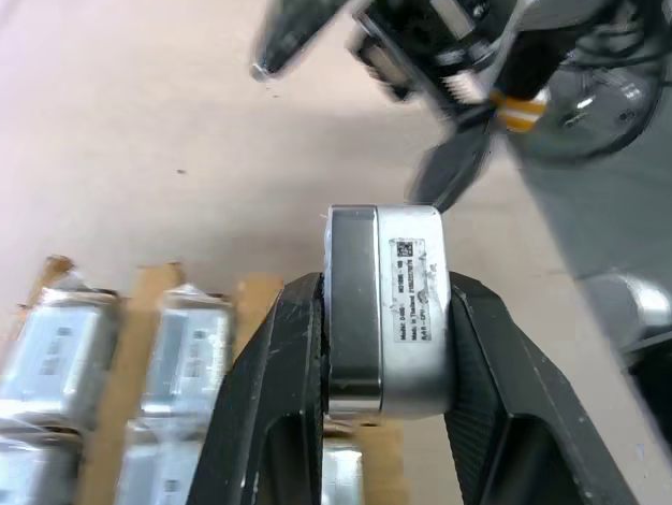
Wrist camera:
Operator: Please report the distance between the lens and pixel column 368, row 359. (in cm) Digits only.
Robot: 7.3
Operator: So how far away from us is pixel column 302, row 148 in this picture? (in cm) Digits only.
Robot: 27.7
Operator: How far is pixel column 195, row 118 from where the picture was taken? (in cm) Digits only.
Robot: 28.3
Operator: Judging from the image, how far is pixel column 302, row 148 from pixel column 526, row 84? (in cm) Digits only.
Robot: 14.8
Operator: How far into the scene is pixel column 526, row 84, counting from the camera? (in cm) Digits only.
Robot: 16.7
